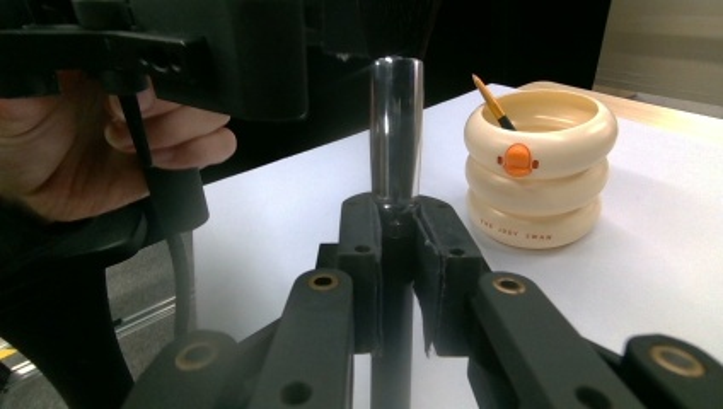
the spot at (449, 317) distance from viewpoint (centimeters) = 7.4
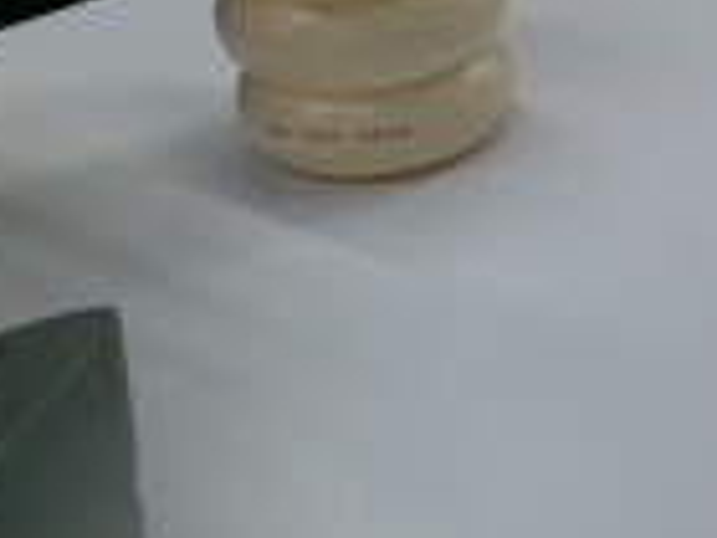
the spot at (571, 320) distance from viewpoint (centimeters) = 30.0
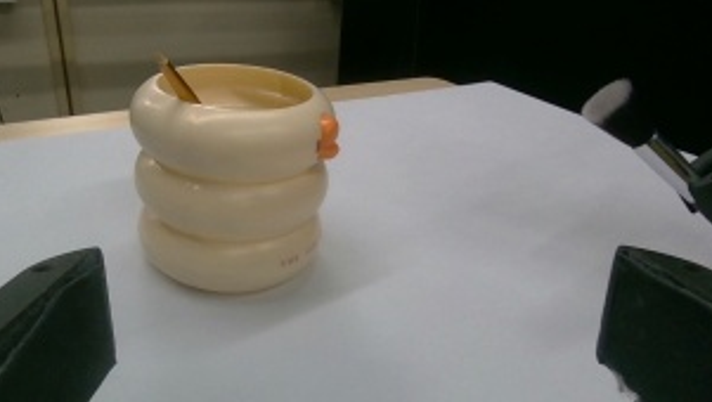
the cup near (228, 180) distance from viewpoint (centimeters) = 23.0
